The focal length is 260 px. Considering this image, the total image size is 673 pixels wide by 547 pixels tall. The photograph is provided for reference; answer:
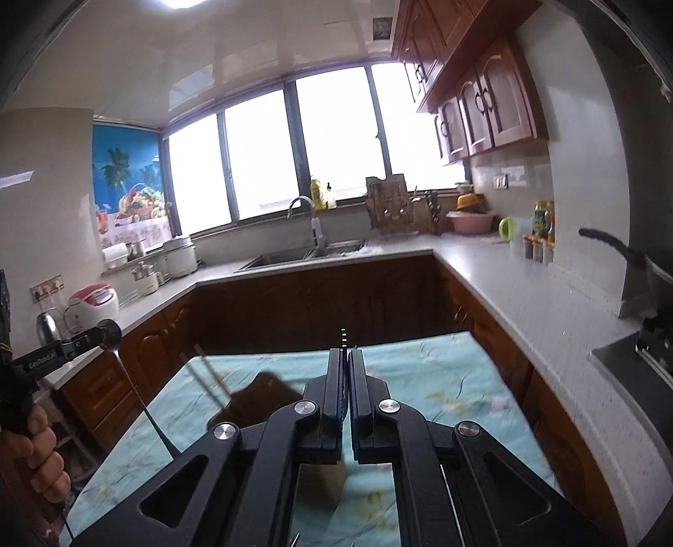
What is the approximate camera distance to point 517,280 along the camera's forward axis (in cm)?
69.2

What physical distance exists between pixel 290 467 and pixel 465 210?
177.7cm

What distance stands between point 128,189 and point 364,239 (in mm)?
1973

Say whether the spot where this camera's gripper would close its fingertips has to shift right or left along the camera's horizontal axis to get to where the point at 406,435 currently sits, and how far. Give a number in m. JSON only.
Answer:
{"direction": "right", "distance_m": 0.017}

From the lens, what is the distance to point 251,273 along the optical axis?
139.1 centimetres

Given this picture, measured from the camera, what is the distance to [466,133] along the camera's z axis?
1026 millimetres

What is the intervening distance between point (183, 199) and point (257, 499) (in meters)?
2.611

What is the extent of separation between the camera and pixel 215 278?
144.6 cm

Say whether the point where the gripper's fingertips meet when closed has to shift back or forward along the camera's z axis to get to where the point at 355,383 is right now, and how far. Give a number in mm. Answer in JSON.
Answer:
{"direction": "back", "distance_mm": 38}

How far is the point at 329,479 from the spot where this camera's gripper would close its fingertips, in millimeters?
207

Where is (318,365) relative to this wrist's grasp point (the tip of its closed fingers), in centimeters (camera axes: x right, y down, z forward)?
(-5.3, 13.5, 43.5)

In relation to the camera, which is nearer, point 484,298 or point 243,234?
point 484,298

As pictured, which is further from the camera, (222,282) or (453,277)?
(222,282)

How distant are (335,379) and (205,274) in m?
1.808

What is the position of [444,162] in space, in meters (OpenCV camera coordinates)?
(0.686, -0.840, 1.489)

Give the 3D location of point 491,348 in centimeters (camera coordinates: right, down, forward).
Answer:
(42.4, 16.9, 63.8)

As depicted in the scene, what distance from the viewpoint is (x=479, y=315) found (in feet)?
2.375

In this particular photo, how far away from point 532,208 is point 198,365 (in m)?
1.557

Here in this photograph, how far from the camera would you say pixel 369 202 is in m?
1.556

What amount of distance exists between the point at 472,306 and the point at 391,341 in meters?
0.743

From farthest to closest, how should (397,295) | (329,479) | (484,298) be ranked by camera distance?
(397,295) → (484,298) → (329,479)

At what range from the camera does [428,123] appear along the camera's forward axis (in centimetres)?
162.8

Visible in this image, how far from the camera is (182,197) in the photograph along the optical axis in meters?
2.002

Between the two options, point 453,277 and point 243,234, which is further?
point 243,234

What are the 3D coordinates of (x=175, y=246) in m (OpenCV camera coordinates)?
(-1.262, -0.321, 1.658)

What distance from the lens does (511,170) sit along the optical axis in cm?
112.4

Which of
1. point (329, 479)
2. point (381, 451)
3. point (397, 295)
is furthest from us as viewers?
point (397, 295)
